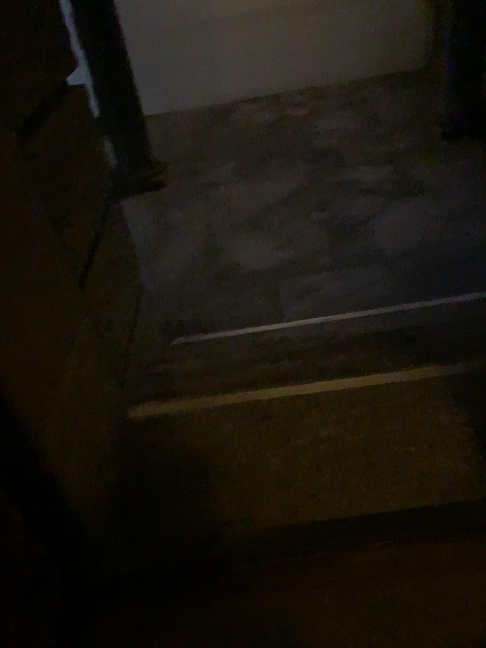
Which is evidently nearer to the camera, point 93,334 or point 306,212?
point 93,334

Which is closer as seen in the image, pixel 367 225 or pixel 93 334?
pixel 93 334

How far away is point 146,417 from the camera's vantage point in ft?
6.48

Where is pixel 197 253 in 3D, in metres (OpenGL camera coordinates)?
(-0.38, 0.55, -4.60)

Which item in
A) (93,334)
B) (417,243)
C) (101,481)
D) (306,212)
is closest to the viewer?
(101,481)

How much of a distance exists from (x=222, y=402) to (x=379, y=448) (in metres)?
0.59

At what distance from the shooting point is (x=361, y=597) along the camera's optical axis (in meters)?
1.37

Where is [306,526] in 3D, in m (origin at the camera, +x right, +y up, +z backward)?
(0.18, -0.58, -1.50)

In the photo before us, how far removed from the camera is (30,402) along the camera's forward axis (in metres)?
1.26

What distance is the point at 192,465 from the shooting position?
5.76ft

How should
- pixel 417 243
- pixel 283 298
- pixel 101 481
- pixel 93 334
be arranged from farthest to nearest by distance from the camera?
pixel 417 243 > pixel 283 298 > pixel 93 334 > pixel 101 481

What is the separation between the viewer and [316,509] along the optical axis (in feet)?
5.10

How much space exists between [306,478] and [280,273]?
2.61 m

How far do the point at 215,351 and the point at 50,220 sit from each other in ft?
4.64

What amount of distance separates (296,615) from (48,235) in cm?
122

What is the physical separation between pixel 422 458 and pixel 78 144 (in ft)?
5.47

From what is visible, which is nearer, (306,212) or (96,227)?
(96,227)

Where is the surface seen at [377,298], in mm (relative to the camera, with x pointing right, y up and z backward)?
(909, 123, -3621)

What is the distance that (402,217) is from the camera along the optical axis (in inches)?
179

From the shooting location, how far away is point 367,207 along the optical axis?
15.8ft

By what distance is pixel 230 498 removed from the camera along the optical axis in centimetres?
162

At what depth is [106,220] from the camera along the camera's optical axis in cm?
238

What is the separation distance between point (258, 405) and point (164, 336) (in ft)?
5.18
